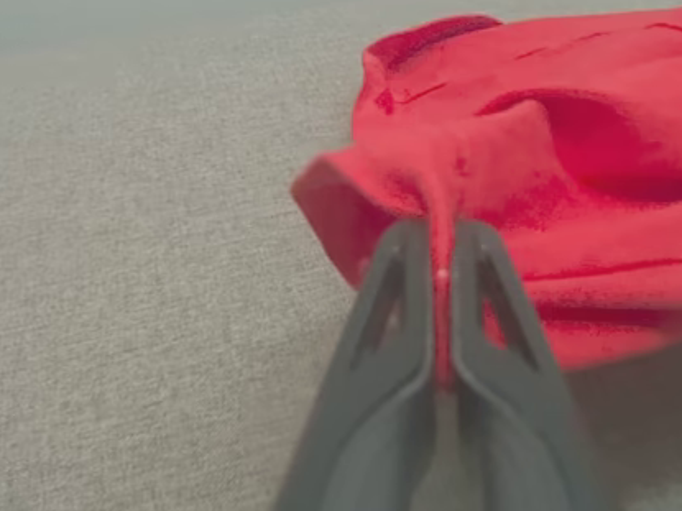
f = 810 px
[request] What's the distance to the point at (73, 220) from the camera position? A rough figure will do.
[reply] 25 centimeters
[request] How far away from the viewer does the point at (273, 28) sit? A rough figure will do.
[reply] 36 centimeters
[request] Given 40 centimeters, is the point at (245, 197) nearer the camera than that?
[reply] Yes
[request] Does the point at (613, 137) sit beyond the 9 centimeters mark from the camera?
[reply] Yes
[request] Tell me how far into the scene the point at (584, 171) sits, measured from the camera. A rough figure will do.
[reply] 13 centimeters
